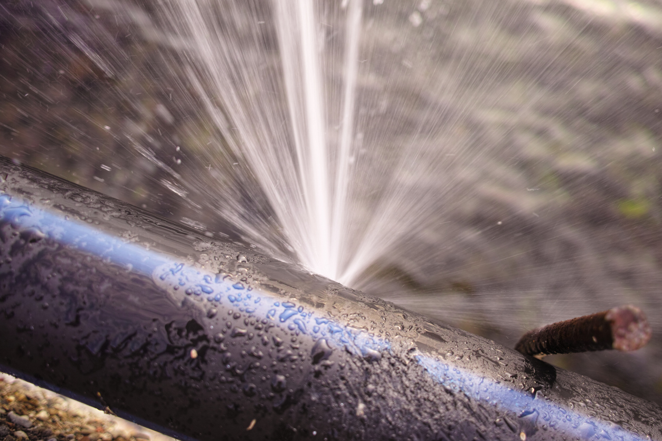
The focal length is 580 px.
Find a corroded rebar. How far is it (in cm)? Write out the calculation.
Location: (589, 334)
Endpoints: (515, 346), (648, 325)
Size in pixels = √((648 - 515)² + (346 - 325)²) = 135 px
True size ≈ 4.2 cm
Depth = focal length × true size / size in pixels = 580 × 4.2 / 135 = 18.0 cm
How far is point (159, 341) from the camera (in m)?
0.193
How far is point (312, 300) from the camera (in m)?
0.212
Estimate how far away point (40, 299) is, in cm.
18.9
